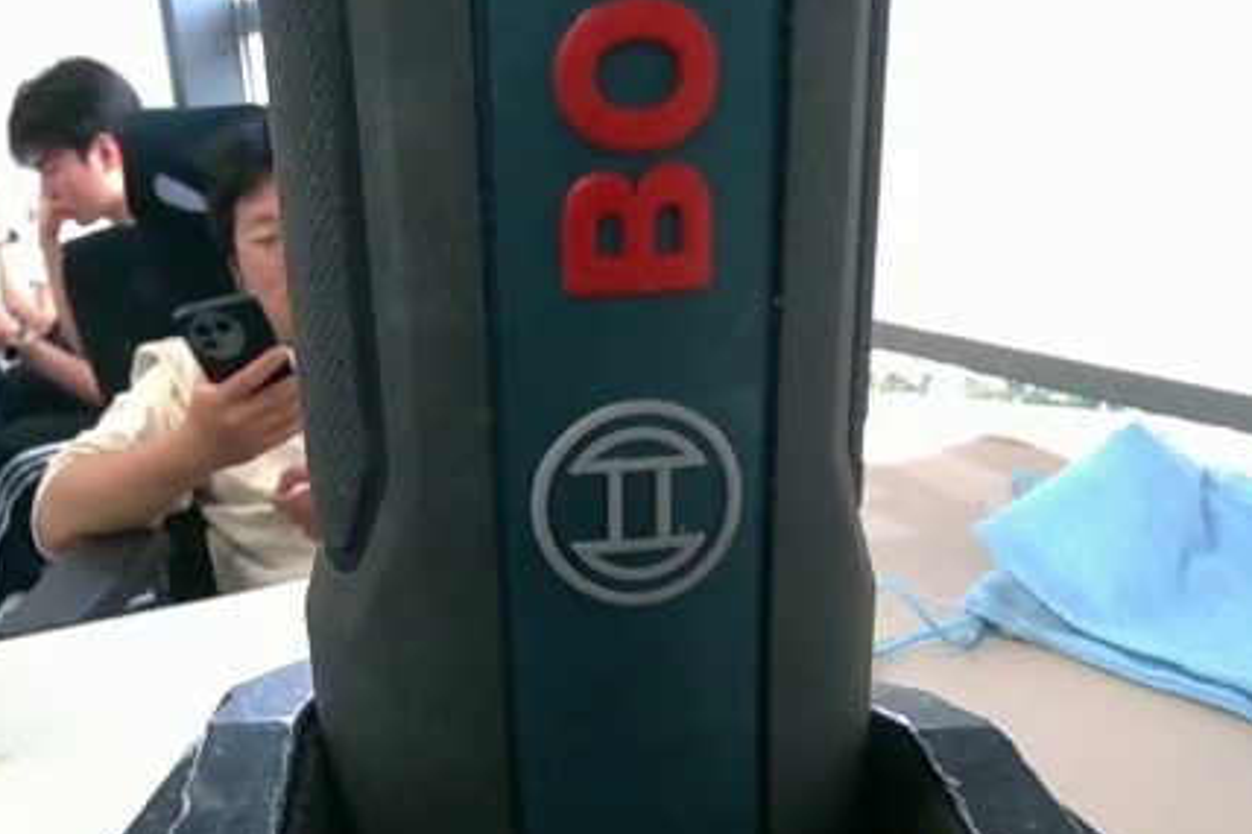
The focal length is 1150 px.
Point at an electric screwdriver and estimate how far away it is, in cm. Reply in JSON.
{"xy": [577, 95], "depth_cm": 5.7}
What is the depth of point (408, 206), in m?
0.061
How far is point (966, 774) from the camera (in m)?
0.071
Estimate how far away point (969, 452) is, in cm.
82.4
